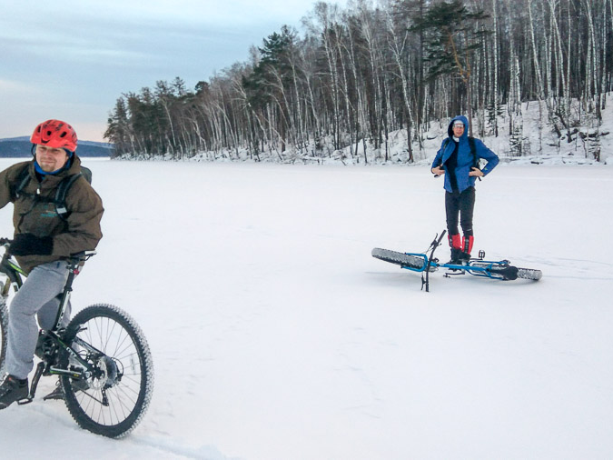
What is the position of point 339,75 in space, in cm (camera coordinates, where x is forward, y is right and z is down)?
(4056, 261, -1245)

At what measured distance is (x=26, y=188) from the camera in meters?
2.69

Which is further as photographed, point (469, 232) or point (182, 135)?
point (182, 135)

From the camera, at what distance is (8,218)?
37.3 ft

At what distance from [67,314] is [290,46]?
42.2 m

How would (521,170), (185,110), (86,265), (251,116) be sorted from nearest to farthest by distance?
(86,265)
(521,170)
(251,116)
(185,110)

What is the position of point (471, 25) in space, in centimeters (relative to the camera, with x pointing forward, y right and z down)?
(3484, 1125, -1398)

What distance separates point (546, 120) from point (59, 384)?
33996mm

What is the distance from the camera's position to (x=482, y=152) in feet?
20.8

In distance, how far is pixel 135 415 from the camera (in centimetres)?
262

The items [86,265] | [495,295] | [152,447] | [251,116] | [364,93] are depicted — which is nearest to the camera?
[152,447]

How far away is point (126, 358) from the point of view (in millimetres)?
2894

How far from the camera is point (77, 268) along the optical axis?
2810 mm

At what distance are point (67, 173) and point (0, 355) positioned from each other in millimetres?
1262

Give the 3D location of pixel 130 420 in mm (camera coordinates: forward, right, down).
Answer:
(2643, -939, 1013)

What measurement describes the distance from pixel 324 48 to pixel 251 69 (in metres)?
17.7

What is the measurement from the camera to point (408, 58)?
1476 inches

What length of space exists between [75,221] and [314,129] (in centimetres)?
4823

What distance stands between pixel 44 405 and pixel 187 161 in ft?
199

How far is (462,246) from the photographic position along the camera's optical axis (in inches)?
264

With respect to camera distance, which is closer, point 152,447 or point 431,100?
point 152,447

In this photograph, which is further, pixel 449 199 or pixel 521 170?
pixel 521 170

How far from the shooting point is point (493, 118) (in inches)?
1346
